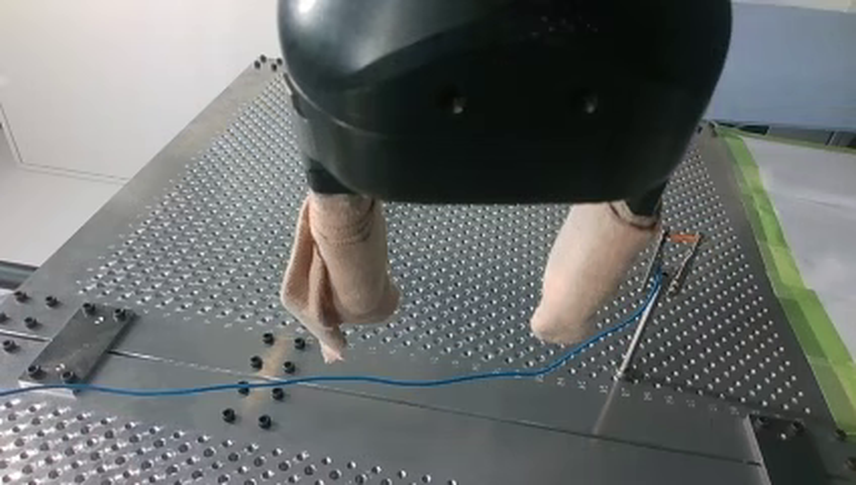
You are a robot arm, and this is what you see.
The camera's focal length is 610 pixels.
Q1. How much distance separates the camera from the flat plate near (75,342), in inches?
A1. About 21.5 in from the camera.

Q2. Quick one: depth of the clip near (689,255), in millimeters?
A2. Its depth is about 499 mm.

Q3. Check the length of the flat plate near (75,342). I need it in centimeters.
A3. Roughly 9.1 cm at its longest.

